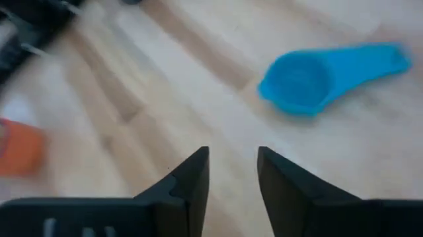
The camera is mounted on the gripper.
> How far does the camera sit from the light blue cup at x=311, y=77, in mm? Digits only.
203
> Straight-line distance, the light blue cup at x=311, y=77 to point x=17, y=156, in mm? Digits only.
390
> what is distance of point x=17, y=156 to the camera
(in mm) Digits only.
297
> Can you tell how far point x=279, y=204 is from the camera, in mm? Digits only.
78
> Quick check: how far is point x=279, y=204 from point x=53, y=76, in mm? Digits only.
445
